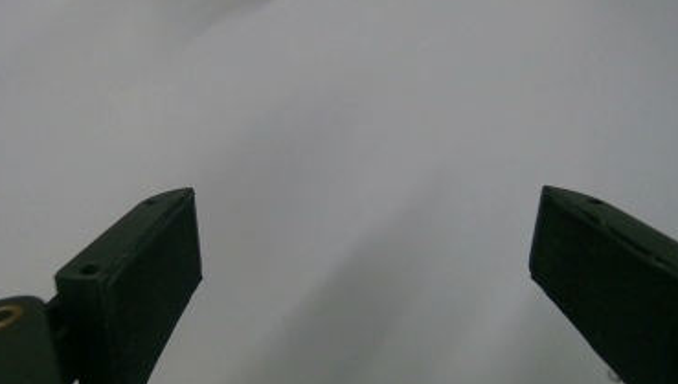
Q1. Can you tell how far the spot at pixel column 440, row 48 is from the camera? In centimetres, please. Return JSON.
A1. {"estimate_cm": 20.5}

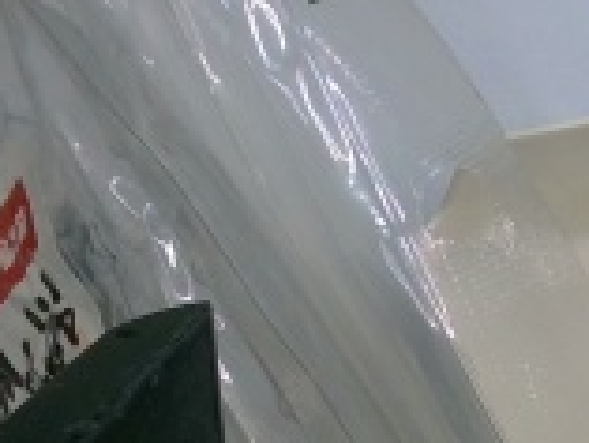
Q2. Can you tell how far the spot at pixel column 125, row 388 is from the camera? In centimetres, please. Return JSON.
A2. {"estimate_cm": 7.8}

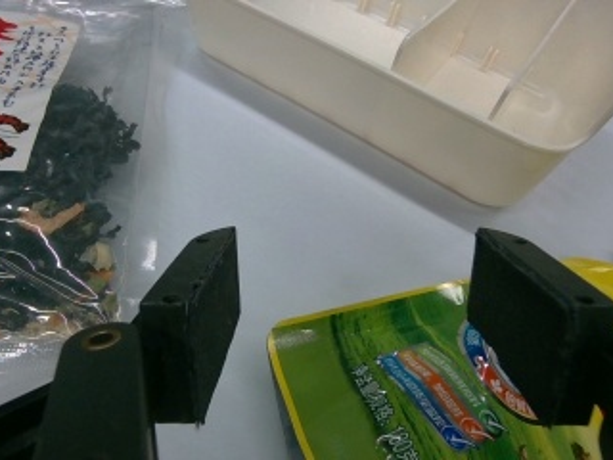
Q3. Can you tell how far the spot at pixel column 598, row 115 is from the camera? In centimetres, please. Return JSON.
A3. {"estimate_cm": 16.6}

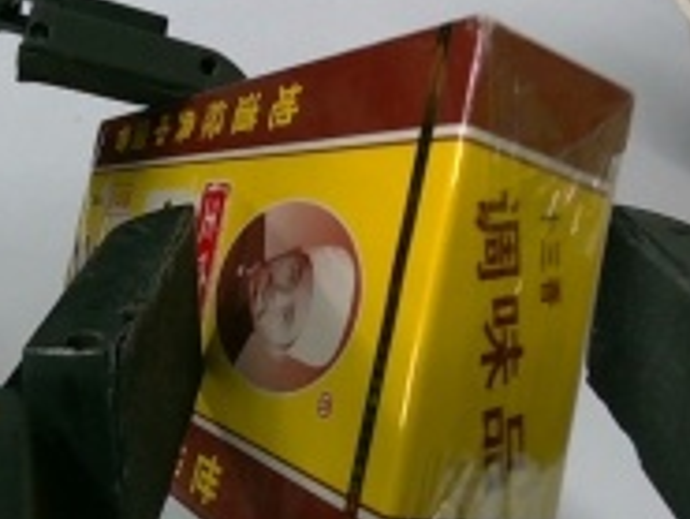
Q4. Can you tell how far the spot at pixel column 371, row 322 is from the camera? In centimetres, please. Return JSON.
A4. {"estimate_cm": 8.1}

